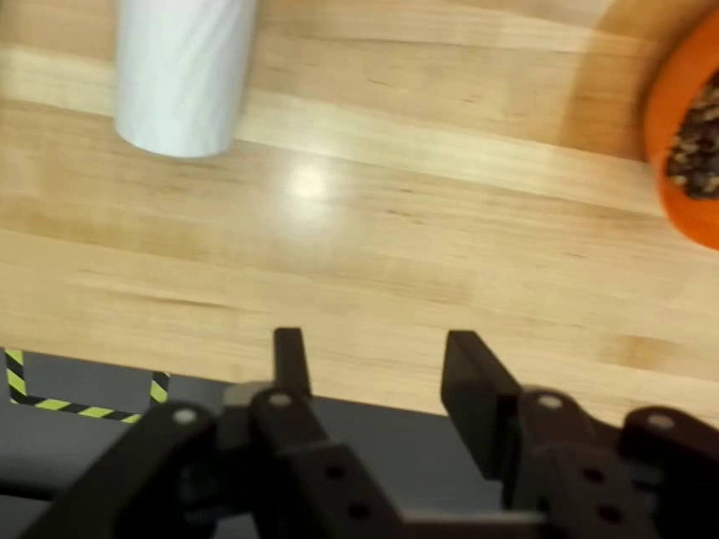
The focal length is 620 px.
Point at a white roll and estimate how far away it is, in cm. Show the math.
Pixel: (182, 36)
Edges: (117, 76), (245, 79)
Span in pixels = sqrt((245 - 117)^2 + (79 - 76)^2) = 128 px
Actual span: about 5.0 cm
Depth = focal length * actual span / span in pixels = 620 * 5.0 / 128 = 24.2 cm
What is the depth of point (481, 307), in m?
0.367
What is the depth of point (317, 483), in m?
0.092
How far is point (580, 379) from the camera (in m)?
0.403
